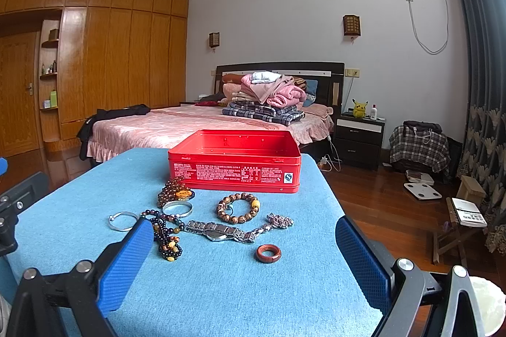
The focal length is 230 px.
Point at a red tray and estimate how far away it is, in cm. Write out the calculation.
Pixel: (251, 160)
Edge pixels: (168, 158), (300, 162)
Size in the image = sqrt((300 - 168)^2 + (162 - 158)^2) = 132 px
Actual size ≈ 23.7 cm
Distance = focal length * actual size / size in the image = 230 * 23.7 / 132 = 41.3 cm
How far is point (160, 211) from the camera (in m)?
0.332
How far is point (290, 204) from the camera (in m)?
0.358
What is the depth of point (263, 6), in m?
2.634
